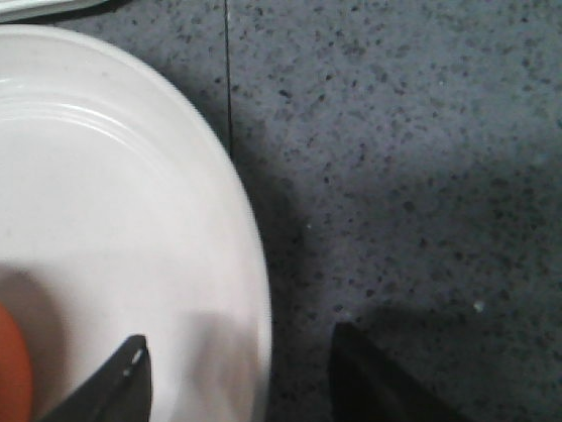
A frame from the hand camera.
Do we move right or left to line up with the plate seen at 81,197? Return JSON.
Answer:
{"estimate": "left"}
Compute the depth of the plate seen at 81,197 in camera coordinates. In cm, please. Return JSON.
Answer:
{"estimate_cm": 16.0}
